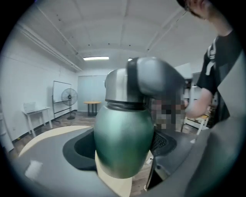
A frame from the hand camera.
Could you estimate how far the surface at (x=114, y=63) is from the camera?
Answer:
3.434 m
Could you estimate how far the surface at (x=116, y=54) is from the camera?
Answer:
2.952 m
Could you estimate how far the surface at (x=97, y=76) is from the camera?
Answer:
3.367 m
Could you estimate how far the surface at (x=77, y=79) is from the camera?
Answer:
3.161 m
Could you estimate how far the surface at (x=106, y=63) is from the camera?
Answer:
3.358 m
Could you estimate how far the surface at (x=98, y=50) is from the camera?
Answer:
2.295 m
